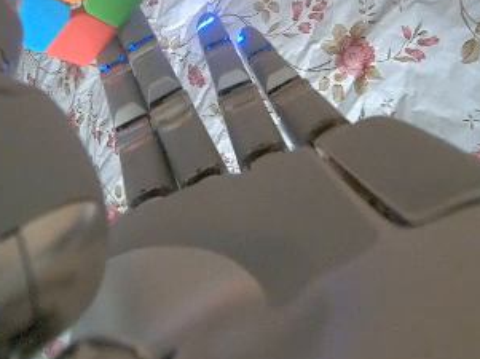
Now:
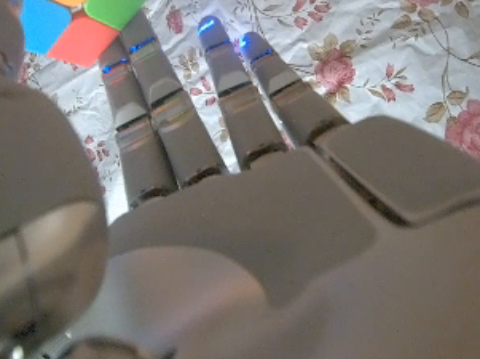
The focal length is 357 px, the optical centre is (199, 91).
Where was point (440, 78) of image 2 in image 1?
[460, 17]
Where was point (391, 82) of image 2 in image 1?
[413, 42]
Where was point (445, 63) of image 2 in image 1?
[458, 0]
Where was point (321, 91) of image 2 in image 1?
[348, 81]
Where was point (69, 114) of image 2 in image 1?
hidden
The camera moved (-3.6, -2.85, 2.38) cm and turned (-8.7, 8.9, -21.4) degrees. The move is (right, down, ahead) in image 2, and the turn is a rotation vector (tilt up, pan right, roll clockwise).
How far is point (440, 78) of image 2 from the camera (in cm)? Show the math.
Same point in image 1: (460, 17)
Lens distortion: small, but non-square pixels can throw off triangulation
Depth by eye ≈ 48.1 cm
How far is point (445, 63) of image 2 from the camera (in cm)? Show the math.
Same point in image 1: (458, 0)
Lens distortion: small, but non-square pixels can throw off triangulation
Depth by eye ≈ 48.1 cm
